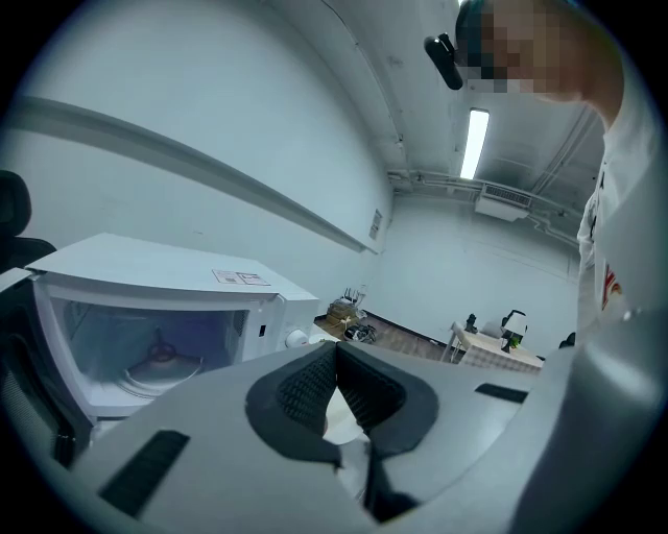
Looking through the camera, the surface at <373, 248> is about 311.5cm away.
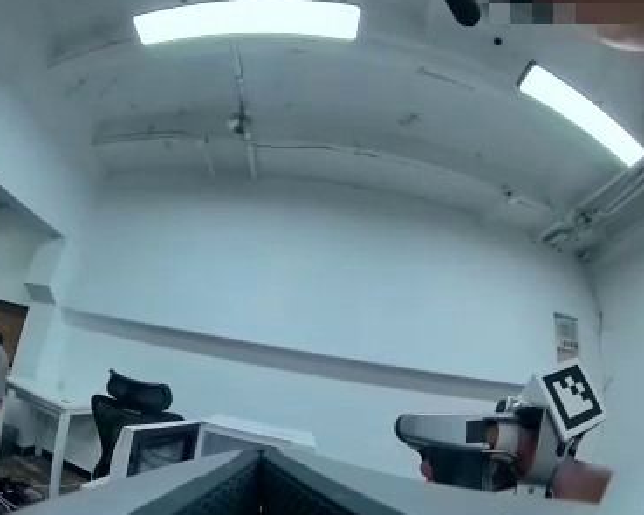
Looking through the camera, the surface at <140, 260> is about 200.8cm away.
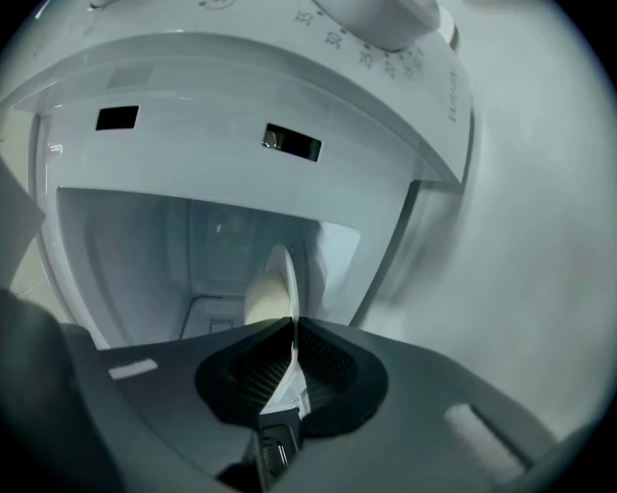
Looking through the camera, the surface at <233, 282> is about 34.6cm away.
